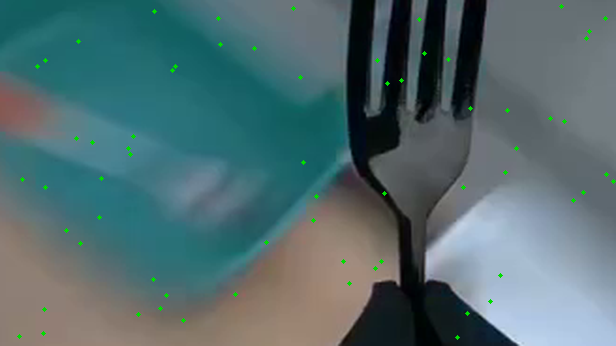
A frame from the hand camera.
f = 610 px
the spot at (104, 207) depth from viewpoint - 317 millimetres
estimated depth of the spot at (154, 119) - 348 millimetres
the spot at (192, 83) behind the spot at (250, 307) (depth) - 53 millimetres
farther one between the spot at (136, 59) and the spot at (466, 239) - the spot at (136, 59)
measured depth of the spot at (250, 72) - 342 millimetres
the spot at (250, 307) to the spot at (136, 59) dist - 160 millimetres
